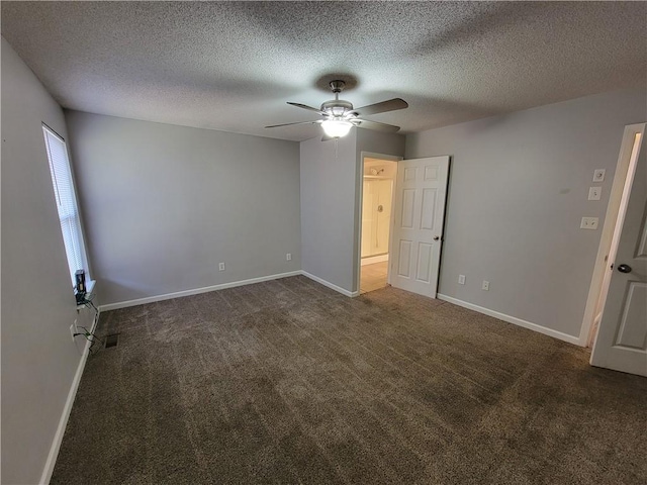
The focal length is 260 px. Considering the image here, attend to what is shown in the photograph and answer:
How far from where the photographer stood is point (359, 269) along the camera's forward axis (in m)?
3.80

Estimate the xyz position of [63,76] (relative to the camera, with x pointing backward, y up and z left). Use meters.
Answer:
(-1.99, 1.25, 1.95)

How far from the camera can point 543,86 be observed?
83.3 inches

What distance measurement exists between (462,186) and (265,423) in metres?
3.25

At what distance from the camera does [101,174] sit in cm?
307

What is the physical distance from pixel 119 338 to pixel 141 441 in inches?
58.7

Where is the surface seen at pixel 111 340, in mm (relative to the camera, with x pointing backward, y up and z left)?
(-2676, -985, 2139)

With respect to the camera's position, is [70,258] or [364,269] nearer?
[70,258]

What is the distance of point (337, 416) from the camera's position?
5.81ft

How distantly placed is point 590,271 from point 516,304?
75cm

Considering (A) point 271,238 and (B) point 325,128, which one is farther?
(A) point 271,238

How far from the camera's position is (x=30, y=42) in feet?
5.07

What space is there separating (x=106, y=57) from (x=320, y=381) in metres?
2.71

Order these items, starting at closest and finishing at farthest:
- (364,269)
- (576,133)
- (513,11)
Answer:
1. (513,11)
2. (576,133)
3. (364,269)

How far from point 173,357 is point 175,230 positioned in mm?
1819

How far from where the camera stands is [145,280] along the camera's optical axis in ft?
11.5

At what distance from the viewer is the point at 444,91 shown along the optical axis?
224 centimetres

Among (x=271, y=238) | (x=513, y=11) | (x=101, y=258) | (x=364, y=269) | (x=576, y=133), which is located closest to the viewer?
(x=513, y=11)

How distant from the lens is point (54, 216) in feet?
6.71

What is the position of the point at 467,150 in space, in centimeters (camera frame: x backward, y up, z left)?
(-321, 112, -174)

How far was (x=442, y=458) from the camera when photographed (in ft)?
4.88

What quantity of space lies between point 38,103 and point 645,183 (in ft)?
15.1

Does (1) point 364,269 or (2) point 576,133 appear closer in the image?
(2) point 576,133
